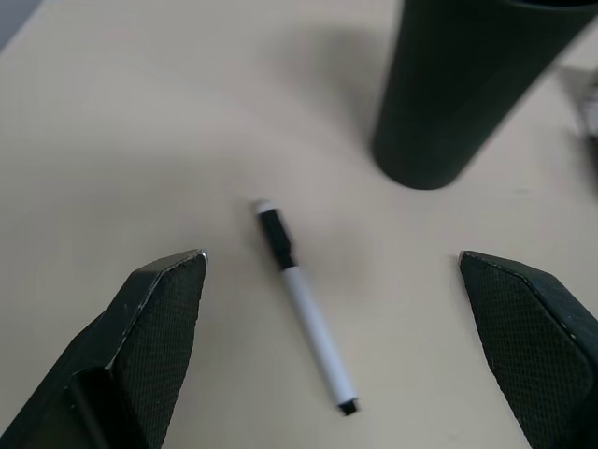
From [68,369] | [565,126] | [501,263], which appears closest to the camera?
[68,369]

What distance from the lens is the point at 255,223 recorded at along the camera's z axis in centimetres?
20.4

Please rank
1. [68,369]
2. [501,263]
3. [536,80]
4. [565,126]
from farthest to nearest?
[565,126]
[536,80]
[501,263]
[68,369]

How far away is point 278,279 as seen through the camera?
19.0 cm

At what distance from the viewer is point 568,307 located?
0.07m

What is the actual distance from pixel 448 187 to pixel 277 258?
0.12 metres

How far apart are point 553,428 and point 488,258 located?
0.04 m

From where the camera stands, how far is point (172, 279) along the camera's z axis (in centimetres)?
7.8

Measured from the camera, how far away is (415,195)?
0.22 m

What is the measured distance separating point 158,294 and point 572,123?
0.959ft

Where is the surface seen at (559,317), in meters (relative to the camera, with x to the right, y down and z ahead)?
(0.046, 0.016, 0.064)

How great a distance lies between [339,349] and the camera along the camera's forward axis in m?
0.17

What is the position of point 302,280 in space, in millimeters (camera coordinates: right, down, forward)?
(1, 28, 186)

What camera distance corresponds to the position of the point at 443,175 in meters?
0.21

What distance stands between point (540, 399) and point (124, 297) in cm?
8.0

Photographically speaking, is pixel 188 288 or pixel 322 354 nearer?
pixel 188 288

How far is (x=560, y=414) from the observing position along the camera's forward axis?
6.2 centimetres

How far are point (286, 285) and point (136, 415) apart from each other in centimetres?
12.8

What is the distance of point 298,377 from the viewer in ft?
0.55

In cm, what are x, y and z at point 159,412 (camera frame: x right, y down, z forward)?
(-2.7, 3.5, 6.8)

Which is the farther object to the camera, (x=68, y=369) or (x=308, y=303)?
(x=308, y=303)

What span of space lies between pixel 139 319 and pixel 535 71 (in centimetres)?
16.0

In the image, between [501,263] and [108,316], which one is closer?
[108,316]
